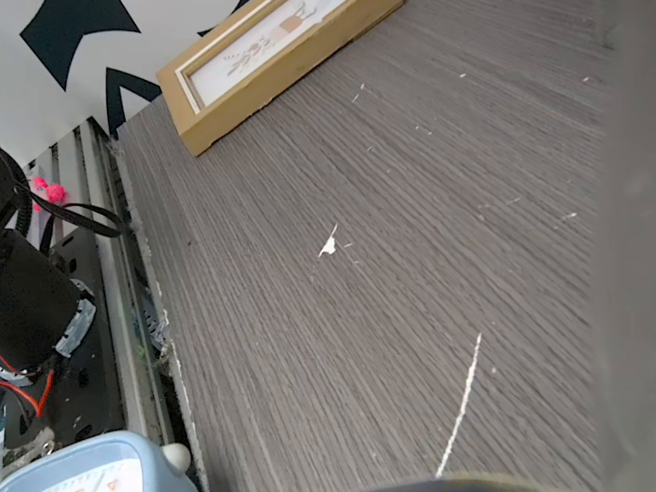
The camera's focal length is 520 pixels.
Depth estimate for the spot at 452,38, please. Give it in mm. Number only.
340
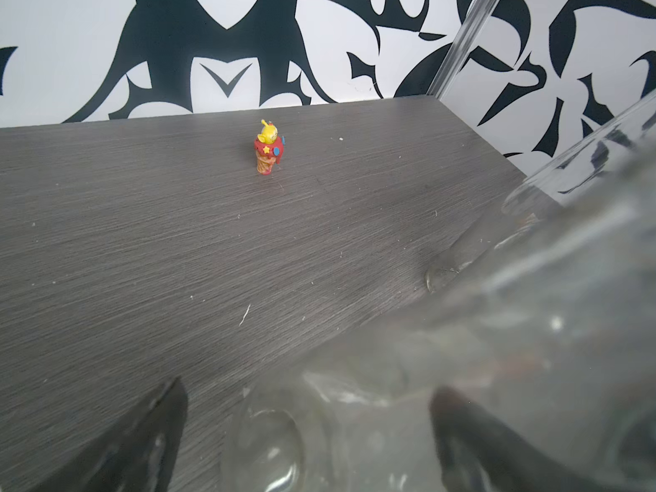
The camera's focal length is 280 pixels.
Depth estimate for the spot at 473,477, please. Give it in mm. Number only.
81
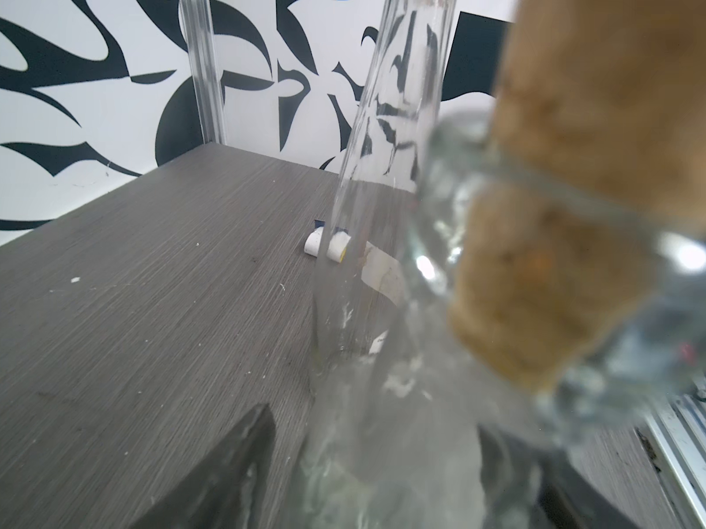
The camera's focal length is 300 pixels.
Depth estimate for the spot at 44,497, please. Give it in mm. Number only.
210
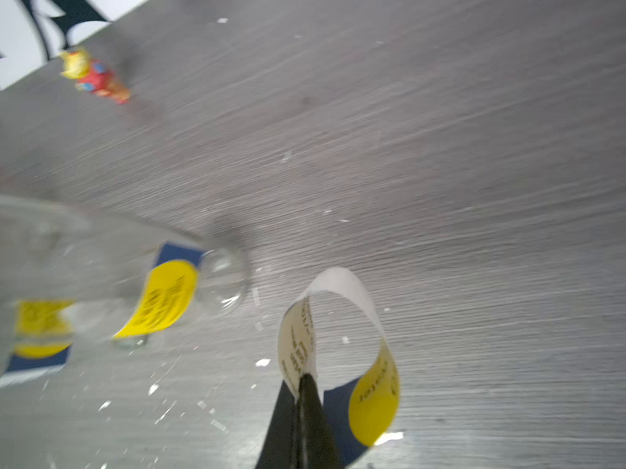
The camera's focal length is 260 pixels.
Depth estimate for the spot at 421,106, please. Give it in mm. Number only.
237
